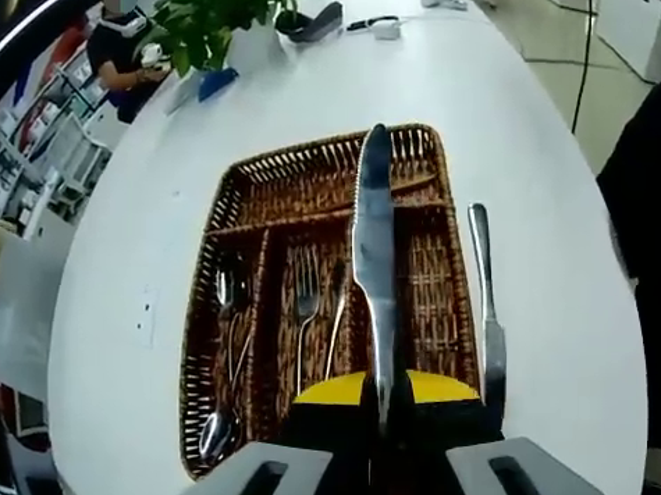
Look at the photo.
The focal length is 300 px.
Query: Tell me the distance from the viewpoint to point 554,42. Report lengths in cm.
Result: 130.1 cm
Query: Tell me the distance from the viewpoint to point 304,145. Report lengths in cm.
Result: 30.8 cm
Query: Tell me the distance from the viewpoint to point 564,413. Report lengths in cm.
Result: 15.1 cm
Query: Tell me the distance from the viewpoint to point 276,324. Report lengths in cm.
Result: 27.3 cm
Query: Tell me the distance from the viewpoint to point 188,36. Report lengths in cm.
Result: 42.7 cm
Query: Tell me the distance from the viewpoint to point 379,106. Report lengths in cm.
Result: 37.7 cm
